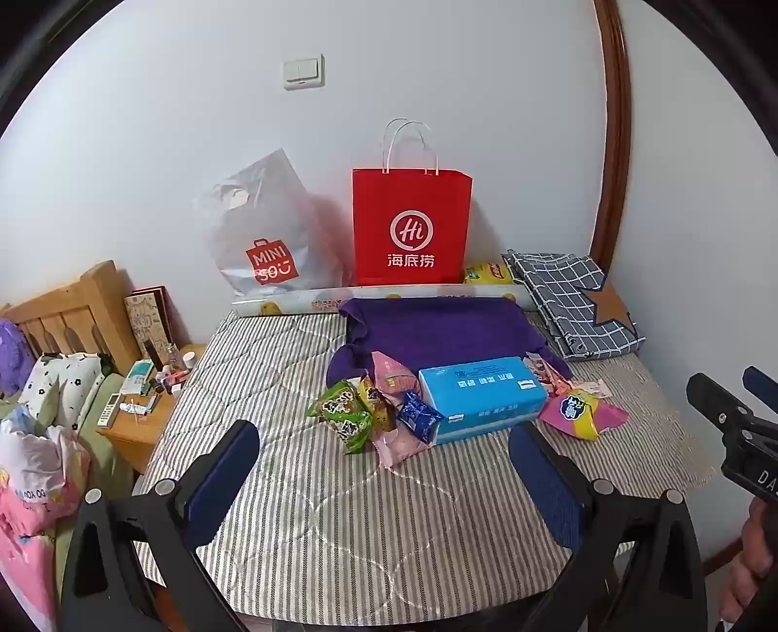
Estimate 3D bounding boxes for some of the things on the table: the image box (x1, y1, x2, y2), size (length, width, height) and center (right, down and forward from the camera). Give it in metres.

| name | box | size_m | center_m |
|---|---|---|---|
| green snack bag | [306, 381, 372, 453] | [0.069, 0.062, 0.067] | [-0.046, 0.121, 0.333] |

